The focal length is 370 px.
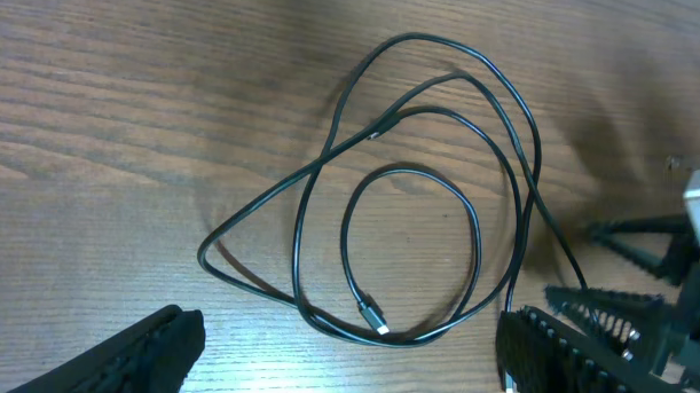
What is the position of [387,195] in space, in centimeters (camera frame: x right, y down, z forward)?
(3.0, -0.1, 29.3)

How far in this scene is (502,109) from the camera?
325mm

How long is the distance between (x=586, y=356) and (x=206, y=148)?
0.25 metres

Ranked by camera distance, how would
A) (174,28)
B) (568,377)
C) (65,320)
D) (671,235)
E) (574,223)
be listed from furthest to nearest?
1. (574,223)
2. (671,235)
3. (174,28)
4. (65,320)
5. (568,377)

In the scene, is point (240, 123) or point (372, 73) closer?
point (240, 123)

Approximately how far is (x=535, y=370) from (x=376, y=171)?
22.3cm

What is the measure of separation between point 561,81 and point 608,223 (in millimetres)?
143

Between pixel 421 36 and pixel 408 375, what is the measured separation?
0.899ft

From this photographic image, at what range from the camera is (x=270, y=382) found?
10.30 inches

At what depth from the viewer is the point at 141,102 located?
0.815 ft

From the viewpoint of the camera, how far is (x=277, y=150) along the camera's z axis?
27.1 centimetres

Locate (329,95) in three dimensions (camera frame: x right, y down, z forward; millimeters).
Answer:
(-16, -77, 284)

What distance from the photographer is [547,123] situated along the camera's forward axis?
0.34 metres

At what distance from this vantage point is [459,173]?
0.31 metres

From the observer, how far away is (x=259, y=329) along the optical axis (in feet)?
0.86

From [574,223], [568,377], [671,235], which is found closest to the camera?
[568,377]

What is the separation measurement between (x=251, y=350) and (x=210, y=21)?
0.766ft

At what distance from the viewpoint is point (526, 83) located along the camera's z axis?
0.34m

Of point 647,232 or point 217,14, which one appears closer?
point 217,14

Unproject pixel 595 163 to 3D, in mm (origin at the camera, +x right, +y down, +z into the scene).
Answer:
(236, -32, 353)

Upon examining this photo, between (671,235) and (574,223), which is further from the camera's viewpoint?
(574,223)

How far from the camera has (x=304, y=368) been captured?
26.8cm

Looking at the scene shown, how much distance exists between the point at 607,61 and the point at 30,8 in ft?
1.56
